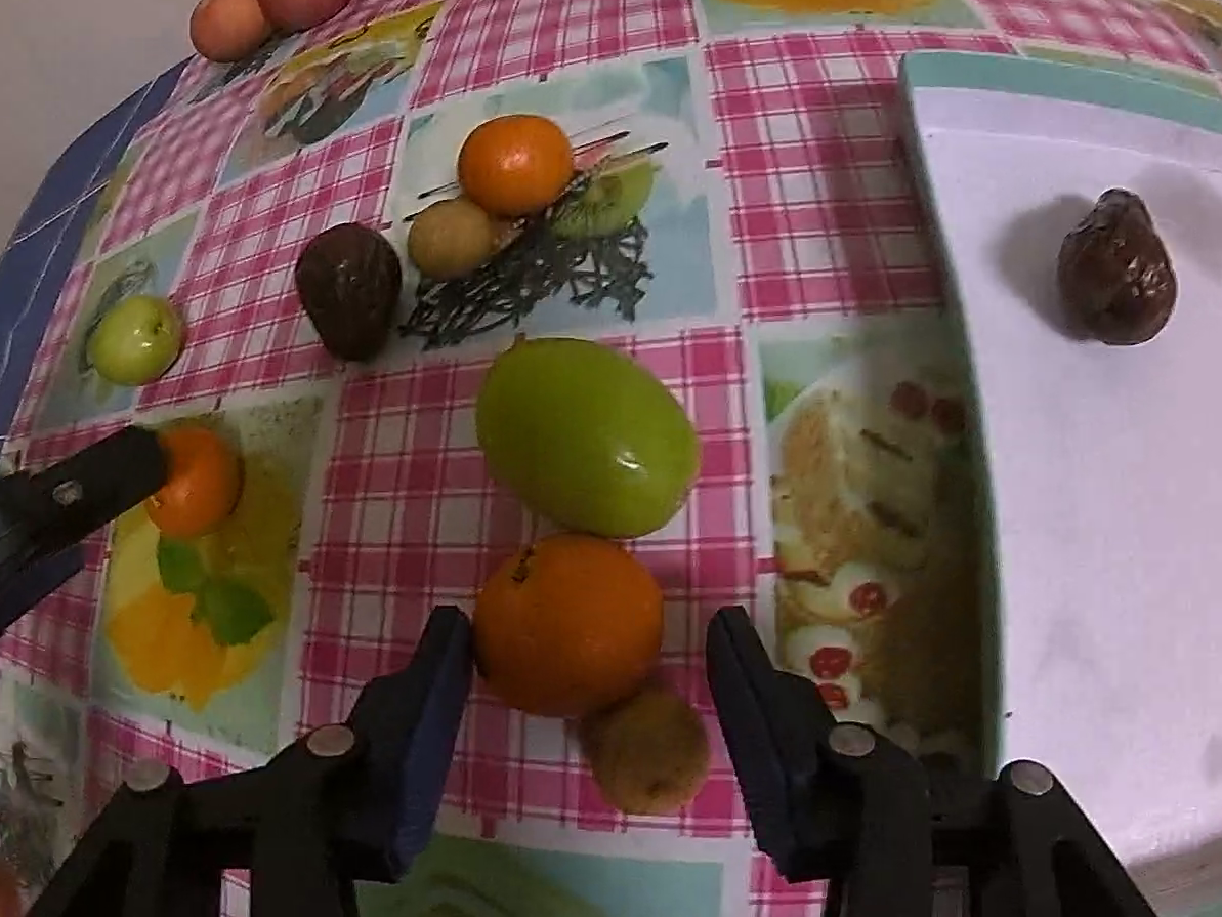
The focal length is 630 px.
Could you tell me the width of the green mango at (x=583, y=429)? (Unit: mm) Answer: 48 millimetres
How much distance separates the camera from the green mango at (x=583, y=429)? (Unit: mm) Answer: 119 millimetres
